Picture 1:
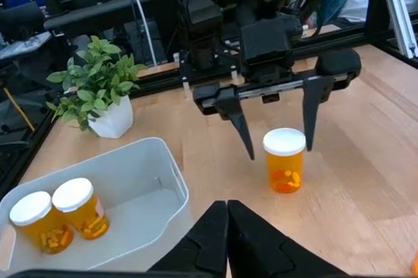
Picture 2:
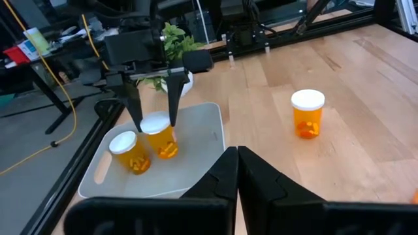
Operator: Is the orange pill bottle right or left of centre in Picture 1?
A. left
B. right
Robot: B
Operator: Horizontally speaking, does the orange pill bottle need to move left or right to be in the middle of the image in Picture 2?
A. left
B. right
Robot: A
